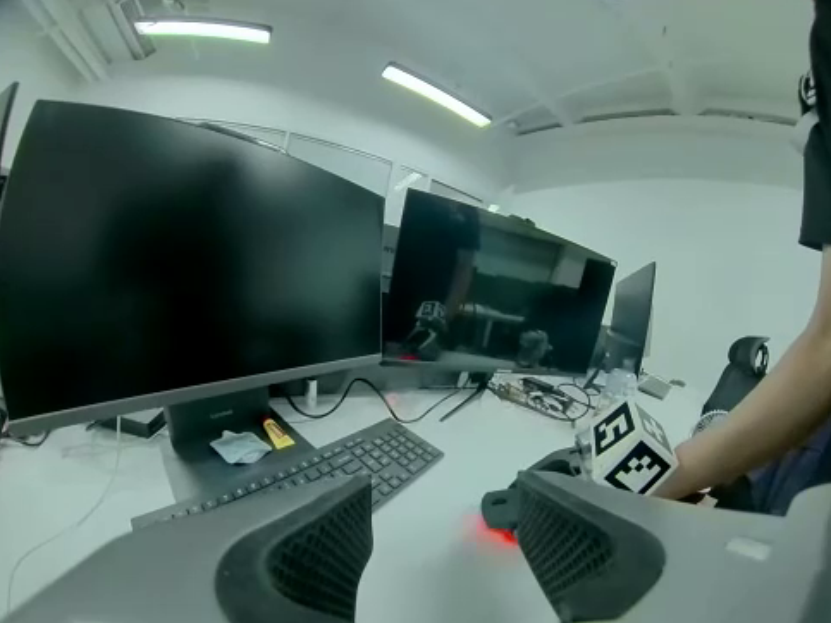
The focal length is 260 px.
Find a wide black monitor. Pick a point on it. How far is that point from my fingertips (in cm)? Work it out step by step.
Where the fingertips would meet: at (466, 466), depth ~ 11.0 cm
Wide black monitor: at (489, 293), depth ~ 57.4 cm
Forward = object depth - fingertip depth = 57.4 - 11.0 = 46.4 cm
Right of the fingertips ~ 8.3 cm
Down from the fingertips ~ -17.7 cm
Total distance = sqrt(forward**2 + right**2 + down**2) = sqrt(46.4**2 + 8.3**2 + (-17.7)**2) = 50.4 cm
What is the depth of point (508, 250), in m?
0.556
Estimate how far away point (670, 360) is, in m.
2.017
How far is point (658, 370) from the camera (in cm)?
209.9
